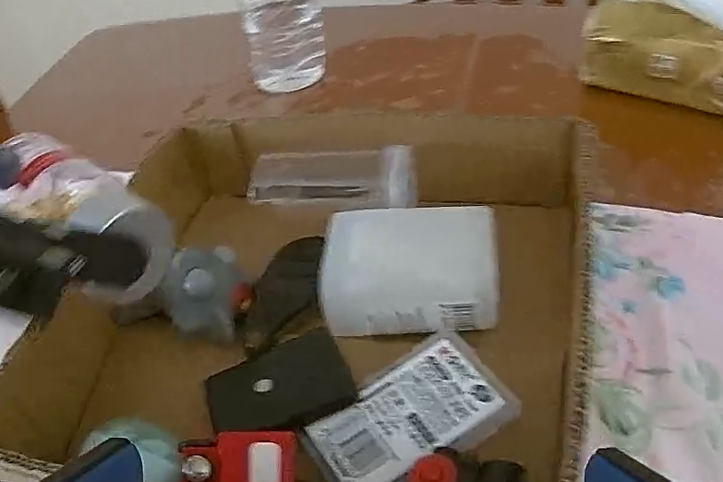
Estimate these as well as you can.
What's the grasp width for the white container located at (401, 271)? 8.4 centimeters
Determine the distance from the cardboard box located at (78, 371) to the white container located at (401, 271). 17.6 centimeters
